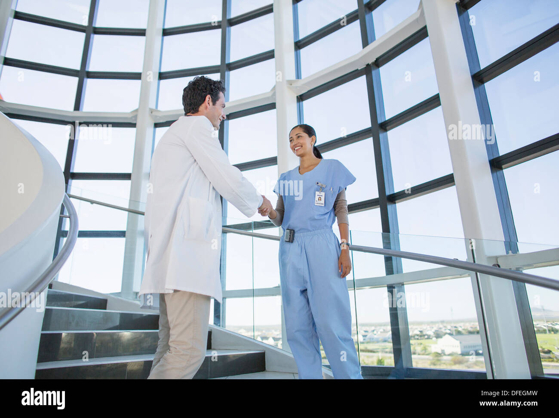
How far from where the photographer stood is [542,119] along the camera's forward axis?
3488 millimetres

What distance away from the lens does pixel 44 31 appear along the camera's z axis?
6469 mm

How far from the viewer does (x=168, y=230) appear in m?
1.40

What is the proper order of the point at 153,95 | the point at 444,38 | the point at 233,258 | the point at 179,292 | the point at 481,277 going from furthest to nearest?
the point at 153,95 > the point at 444,38 > the point at 233,258 > the point at 481,277 > the point at 179,292

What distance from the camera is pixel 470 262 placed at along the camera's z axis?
1.67m

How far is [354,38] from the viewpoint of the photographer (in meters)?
5.45

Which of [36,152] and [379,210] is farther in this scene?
[379,210]

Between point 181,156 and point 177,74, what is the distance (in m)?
5.74

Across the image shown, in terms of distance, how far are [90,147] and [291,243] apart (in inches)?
220

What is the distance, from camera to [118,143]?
638 cm

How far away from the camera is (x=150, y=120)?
6.23m

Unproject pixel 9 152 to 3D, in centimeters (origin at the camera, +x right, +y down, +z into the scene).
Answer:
(-171, -36, 242)

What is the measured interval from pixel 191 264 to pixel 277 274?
1.81m

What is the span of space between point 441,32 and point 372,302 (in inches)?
127

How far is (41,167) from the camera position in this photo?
220 centimetres

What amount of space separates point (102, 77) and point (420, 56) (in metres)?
5.16

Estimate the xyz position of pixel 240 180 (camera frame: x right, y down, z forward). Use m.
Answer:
(-0.15, -0.11, 1.49)

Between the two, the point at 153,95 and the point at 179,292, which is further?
the point at 153,95

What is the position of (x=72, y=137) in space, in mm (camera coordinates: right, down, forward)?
(-3373, -1158, 6234)

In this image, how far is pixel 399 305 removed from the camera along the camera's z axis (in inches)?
87.4

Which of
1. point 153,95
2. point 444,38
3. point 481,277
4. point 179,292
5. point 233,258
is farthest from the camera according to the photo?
point 153,95

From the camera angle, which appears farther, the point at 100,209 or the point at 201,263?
the point at 100,209

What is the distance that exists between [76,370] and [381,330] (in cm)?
160
